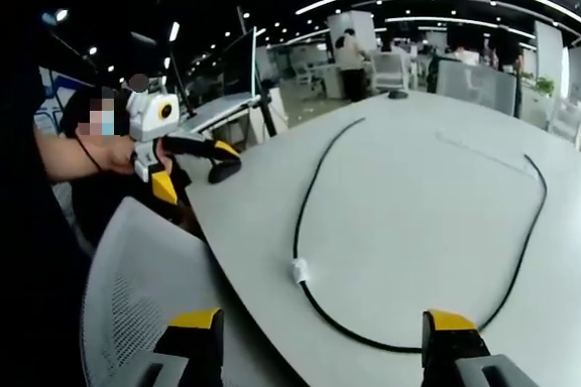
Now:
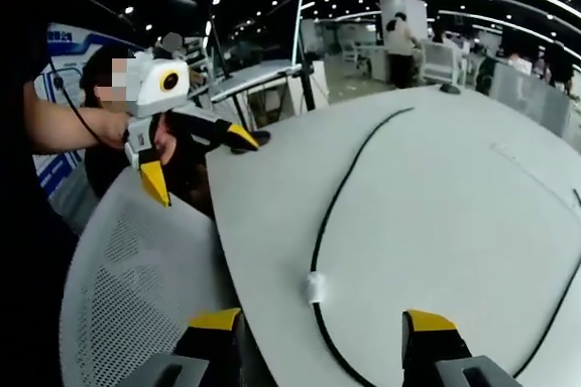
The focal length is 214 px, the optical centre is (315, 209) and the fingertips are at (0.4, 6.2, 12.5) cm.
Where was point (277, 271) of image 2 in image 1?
[265, 261]
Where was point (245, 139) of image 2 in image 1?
[230, 152]
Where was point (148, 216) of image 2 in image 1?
[148, 236]
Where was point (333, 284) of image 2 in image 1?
[315, 266]
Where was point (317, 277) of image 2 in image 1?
[300, 262]
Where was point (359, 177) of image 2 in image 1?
[324, 182]
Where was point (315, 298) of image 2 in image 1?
[301, 278]
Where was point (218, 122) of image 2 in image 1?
[206, 141]
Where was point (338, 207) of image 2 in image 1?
[309, 207]
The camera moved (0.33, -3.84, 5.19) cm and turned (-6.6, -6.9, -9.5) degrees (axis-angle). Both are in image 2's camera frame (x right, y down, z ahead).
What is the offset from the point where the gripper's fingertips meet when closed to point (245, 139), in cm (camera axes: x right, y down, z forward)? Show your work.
In image 1: (230, 152)
Lens distortion: too large to triangulate
Depth ≈ 24.0 cm
Right of the camera ≈ -8.4 cm
Down from the camera ≈ -8.5 cm
From the fingertips = (right, down, depth) − fingertips = (-8.4, -8.5, 24.0) − (0.4, 6.2, 12.5) = (-8.8, -14.7, 11.5) cm
Is that point where the fingertips would close? no
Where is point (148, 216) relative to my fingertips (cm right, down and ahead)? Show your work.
In image 1: (148, 236)
Lens distortion: too large to triangulate
Depth ≈ 21.6 cm
Right of the camera ≈ -21.6 cm
Down from the camera ≈ 0.8 cm
From the fingertips = (right, down, depth) − fingertips = (-21.6, 0.8, 21.6) − (0.4, 6.2, 12.5) = (-22.0, -5.4, 9.1) cm
Is that point where the fingertips would close? no
